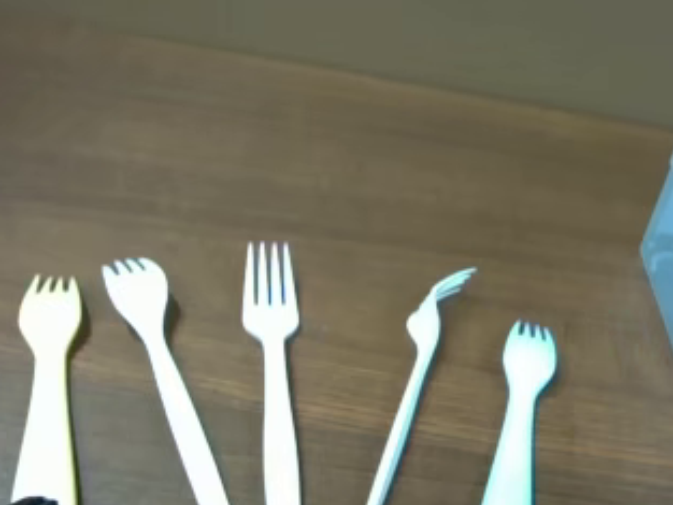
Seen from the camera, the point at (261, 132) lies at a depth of 20.0 in.
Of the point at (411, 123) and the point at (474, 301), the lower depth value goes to the point at (474, 301).
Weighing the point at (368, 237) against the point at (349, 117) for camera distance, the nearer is the point at (368, 237).
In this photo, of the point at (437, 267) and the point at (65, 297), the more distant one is the point at (437, 267).
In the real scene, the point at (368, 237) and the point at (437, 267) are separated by 1.8 in, point to point.
